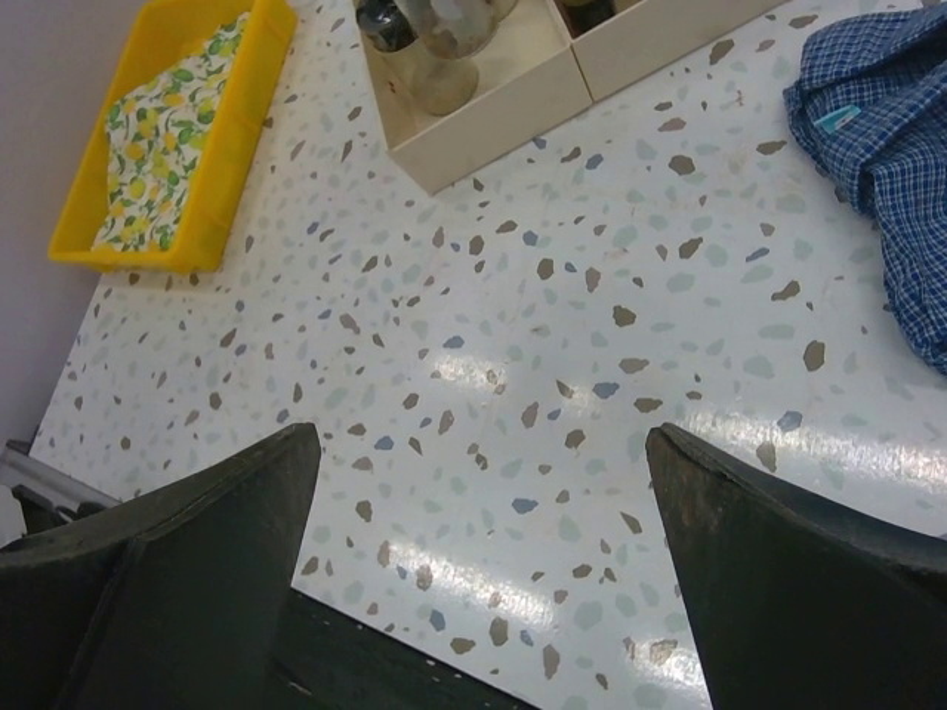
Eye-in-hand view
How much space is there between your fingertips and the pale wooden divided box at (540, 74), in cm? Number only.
38.5
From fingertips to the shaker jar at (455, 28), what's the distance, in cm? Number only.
37.8
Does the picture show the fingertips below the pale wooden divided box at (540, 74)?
yes
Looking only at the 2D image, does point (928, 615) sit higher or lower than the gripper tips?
lower
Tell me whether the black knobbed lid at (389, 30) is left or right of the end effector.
left
